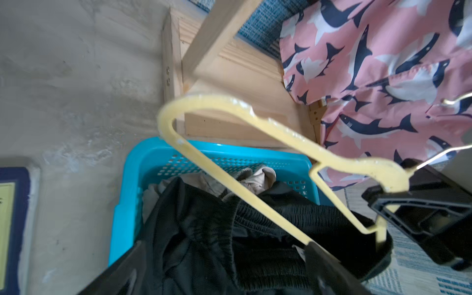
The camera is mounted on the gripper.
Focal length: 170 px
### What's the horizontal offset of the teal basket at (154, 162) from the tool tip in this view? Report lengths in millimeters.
Left 82 mm.

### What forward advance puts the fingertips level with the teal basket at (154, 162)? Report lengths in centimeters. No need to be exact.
~9 cm.

